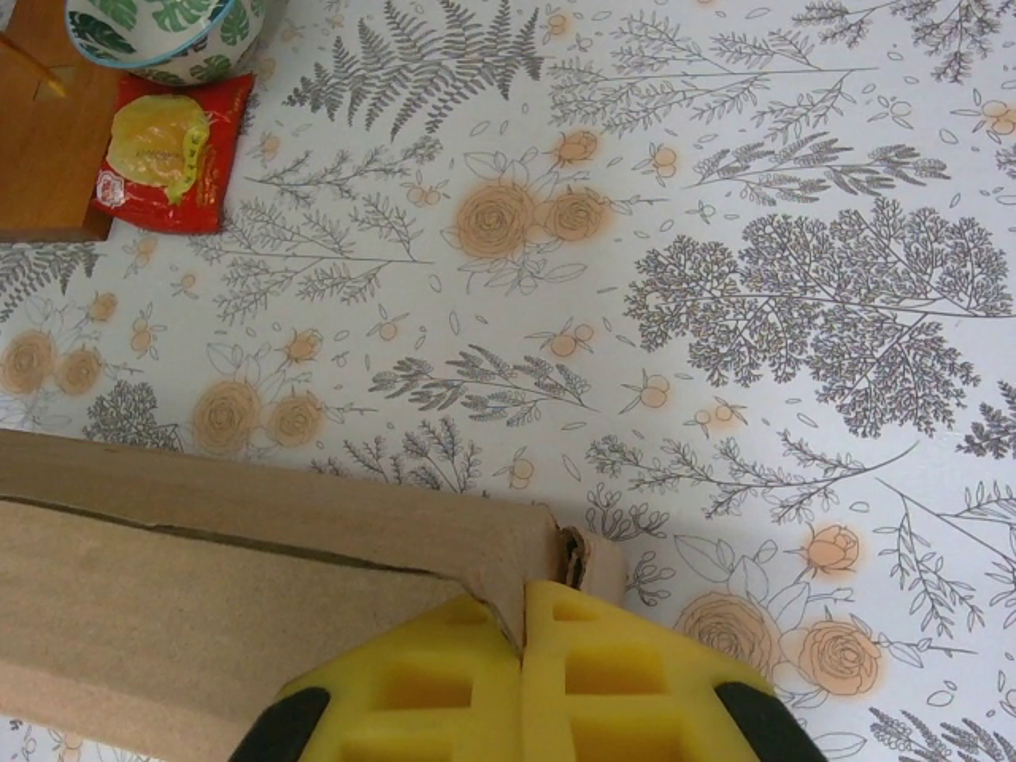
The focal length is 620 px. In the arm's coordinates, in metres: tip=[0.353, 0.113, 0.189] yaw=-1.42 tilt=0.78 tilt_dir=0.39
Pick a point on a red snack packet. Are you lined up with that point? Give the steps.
Red snack packet: at (167, 151)
Spot straight below the gripper: (613, 592)
Offset right in the picture ≈ -0.240 m
Offset up in the picture ≈ 0.245 m
Picture right, in the arm's axes = (cos(yaw), sin(yaw)) = (cos(-1.42), sin(-1.42)) = (0.150, -0.989)
Picture up, in the arm's axes = (-sin(yaw), cos(yaw)) = (0.989, 0.150)
Move = offset right × picture right + offset up × picture up = -0.240 × (0.150, -0.989) + 0.245 × (0.989, 0.150) = (0.206, 0.274) m
New position = tip + move = (0.353, 0.113) + (0.206, 0.274) = (0.559, 0.387) m
Distance to move = √(0.206² + 0.274²) = 0.343 m
Lined up (within 0.02 m)? 0.343 ≥ 0.02, so no
